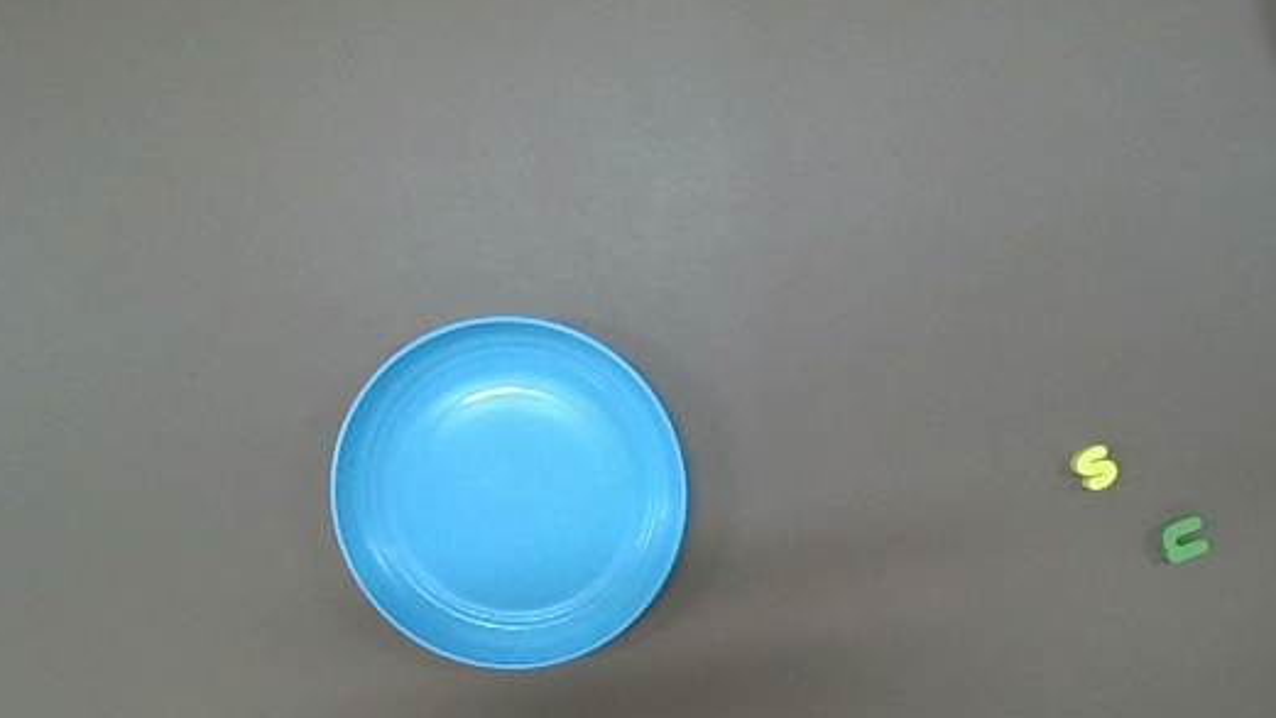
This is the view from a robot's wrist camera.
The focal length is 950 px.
Confirm or deny: the blue plate is wider than 30 centimeters. Write 1 for yes and 0 for no.
Answer: 0
Give the depth of the blue plate relative to the camera. Reply in plain English.
Answer: Relative to the camera, the blue plate sits at a depth of 54.4 centimeters.
